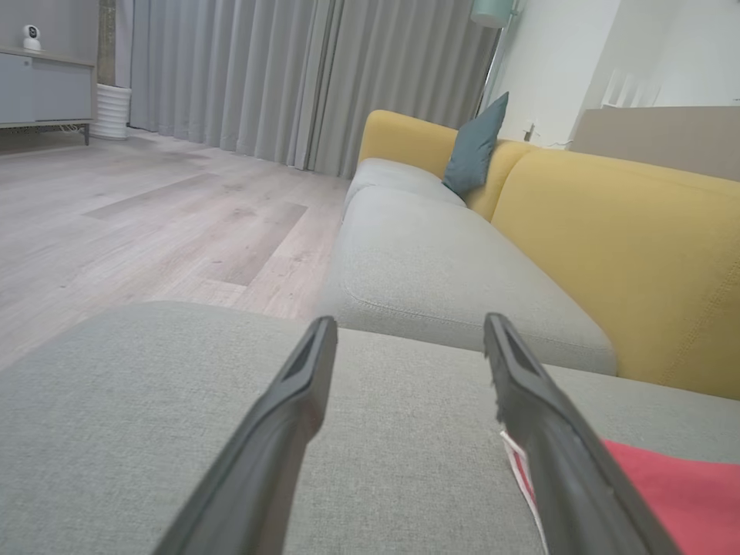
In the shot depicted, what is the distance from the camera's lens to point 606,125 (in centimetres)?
147.3

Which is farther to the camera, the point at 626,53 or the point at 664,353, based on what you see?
the point at 626,53

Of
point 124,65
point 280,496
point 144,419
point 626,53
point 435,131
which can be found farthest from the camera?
point 124,65

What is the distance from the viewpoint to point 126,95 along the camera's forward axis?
286.9 centimetres

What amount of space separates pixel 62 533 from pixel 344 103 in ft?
12.163

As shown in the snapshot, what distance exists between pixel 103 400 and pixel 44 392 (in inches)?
1.75

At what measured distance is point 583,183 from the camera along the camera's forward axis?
99.4cm

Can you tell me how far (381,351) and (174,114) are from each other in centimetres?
388.7

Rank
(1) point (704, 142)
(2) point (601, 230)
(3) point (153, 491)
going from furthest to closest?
(1) point (704, 142) → (2) point (601, 230) → (3) point (153, 491)

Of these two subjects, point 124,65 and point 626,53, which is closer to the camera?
point 626,53

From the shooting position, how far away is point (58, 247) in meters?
1.258

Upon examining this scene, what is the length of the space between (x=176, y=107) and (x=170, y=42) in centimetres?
50.6

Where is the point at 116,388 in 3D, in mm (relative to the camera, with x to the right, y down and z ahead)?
(-194, 86, 299)

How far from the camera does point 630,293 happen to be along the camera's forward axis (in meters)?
0.713

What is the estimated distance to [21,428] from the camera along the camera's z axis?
0.838ft

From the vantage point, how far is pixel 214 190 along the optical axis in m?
2.273

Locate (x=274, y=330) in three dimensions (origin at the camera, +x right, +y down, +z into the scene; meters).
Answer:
(-0.105, 0.059, 0.426)

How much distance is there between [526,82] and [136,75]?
3.216 m

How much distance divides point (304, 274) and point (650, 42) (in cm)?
180.8

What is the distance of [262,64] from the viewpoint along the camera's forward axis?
338.0 centimetres

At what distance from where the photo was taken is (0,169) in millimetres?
1809

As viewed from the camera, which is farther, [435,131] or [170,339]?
[435,131]

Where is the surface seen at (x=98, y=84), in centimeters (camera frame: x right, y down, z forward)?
(-182.7, -130.2, 269.6)
